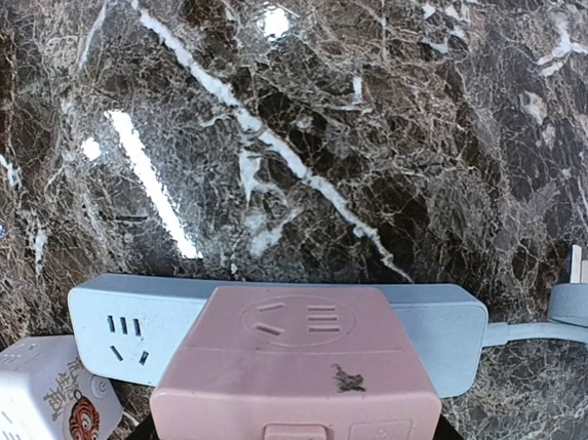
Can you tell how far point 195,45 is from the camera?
approx. 13.4 centimeters
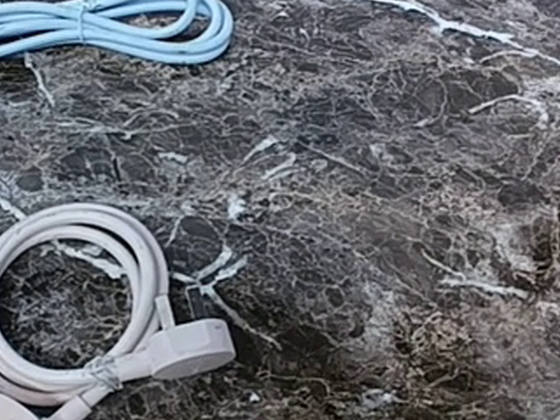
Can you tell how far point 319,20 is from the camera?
approx. 39.4 centimeters
